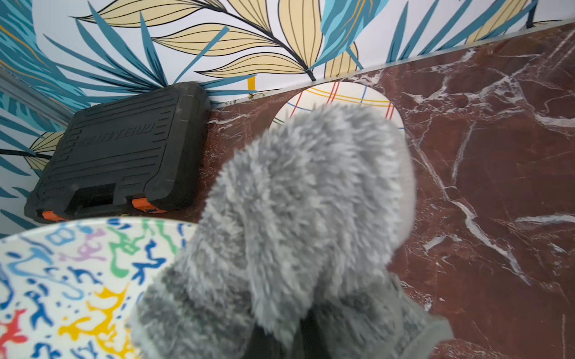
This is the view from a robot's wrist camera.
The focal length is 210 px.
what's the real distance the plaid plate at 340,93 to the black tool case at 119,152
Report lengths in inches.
18.7 in.
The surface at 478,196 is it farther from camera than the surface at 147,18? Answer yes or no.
No.
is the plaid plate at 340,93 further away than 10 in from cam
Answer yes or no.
Yes.
